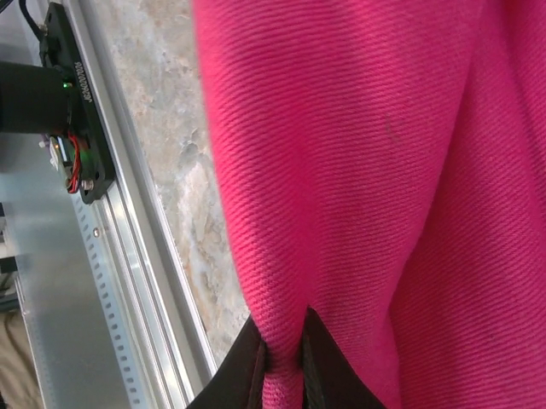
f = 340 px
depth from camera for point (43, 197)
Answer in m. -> 0.460
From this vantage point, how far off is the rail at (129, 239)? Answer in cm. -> 29.8
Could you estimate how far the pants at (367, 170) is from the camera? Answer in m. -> 0.087
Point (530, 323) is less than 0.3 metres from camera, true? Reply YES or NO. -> YES
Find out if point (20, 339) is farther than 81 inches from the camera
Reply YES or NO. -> NO
